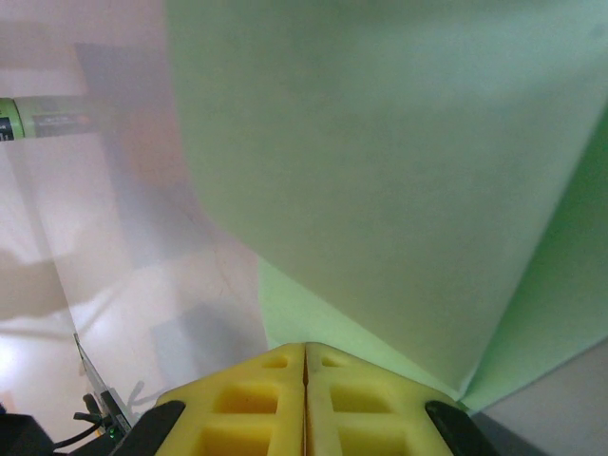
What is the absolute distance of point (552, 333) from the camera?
0.166 feet

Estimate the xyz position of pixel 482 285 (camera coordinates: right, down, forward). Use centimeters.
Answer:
(2.7, 0.9, 5.6)

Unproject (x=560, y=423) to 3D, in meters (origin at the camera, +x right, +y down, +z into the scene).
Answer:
(0.037, 0.028, 0.053)

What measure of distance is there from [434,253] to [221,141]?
6.6 centimetres

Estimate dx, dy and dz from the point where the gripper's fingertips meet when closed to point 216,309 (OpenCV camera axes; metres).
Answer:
(-0.033, -0.004, 0.044)

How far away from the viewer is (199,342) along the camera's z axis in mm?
161

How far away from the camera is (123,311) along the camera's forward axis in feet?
0.895

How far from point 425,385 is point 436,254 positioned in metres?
0.027

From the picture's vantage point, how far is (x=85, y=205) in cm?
27.8

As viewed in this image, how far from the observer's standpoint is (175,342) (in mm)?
191

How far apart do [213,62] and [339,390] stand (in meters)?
0.083

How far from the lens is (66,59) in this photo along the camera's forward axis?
20.8 centimetres

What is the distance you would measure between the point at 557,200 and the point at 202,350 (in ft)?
0.488

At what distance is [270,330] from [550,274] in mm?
78

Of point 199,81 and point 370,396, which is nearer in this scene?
point 370,396

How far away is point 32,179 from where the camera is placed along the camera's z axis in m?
0.544

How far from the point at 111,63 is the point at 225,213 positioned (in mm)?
95

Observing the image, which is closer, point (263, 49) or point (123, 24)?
point (263, 49)

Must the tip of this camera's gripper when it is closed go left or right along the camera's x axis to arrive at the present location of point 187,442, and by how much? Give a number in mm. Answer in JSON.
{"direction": "left", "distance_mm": 18}

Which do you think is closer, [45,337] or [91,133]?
[91,133]

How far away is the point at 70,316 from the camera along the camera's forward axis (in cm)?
65.0

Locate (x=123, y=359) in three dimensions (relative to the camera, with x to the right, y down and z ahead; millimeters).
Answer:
(-164, 120, 339)

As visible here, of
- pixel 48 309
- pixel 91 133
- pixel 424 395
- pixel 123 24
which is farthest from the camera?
pixel 48 309

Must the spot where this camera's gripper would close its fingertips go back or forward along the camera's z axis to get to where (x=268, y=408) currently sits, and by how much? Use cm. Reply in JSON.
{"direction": "back", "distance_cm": 2.1}

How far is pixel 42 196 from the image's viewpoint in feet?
1.647

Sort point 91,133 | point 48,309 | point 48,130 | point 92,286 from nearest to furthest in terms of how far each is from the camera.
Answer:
point 91,133
point 48,130
point 92,286
point 48,309

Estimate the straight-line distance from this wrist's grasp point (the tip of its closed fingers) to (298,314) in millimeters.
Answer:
12
